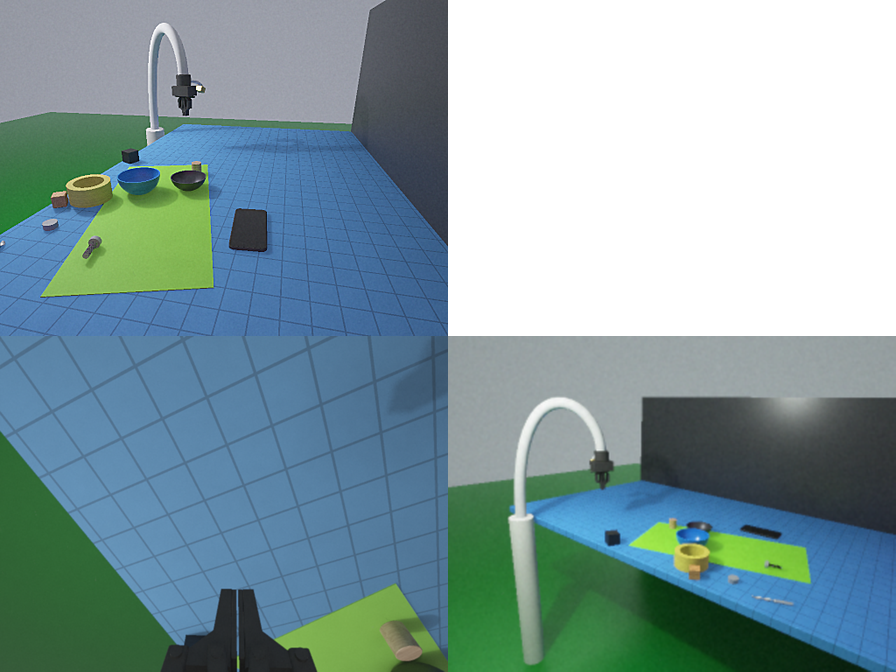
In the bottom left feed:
Which way is the cylinder from the fingertips, left or right, and how far in centimetres? Number only. Positive means left.

-21.6

how far forward along the gripper's pointing direction is the cylinder relative to the finger tips
In centimetres, please. Number only.

11.4

up or down in the picture so the gripper points at the cylinder

down

